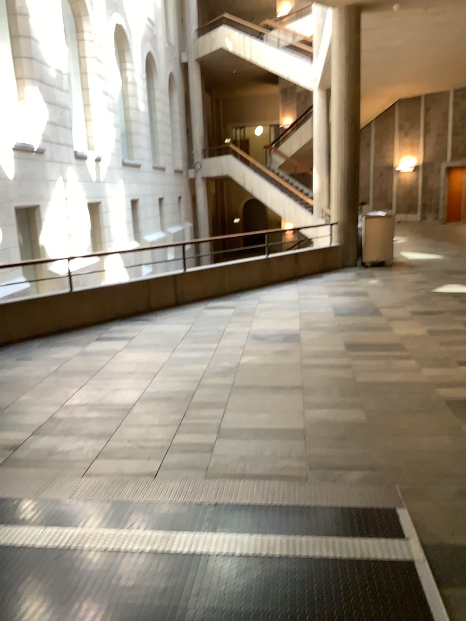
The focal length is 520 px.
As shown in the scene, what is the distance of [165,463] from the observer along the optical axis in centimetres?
324

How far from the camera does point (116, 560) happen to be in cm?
235

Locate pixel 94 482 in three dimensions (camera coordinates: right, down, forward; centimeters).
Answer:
(-80, 105, 304)

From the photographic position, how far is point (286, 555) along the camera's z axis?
7.54 feet

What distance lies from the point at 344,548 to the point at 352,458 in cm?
92

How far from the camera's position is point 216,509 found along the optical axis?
2.73m

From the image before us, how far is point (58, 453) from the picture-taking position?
3414mm

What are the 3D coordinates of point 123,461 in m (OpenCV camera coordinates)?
(-0.69, 1.00, 3.29)

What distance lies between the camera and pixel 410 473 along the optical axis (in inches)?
118

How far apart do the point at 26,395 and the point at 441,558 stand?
3.51 metres

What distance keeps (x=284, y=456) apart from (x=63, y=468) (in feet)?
4.53

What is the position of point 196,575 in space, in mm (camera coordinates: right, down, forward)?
(-153, 1172, 2238)

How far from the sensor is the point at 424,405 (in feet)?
12.9

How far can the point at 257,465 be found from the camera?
10.4 feet

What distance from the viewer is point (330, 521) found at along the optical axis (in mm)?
2592

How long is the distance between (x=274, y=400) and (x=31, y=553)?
222cm
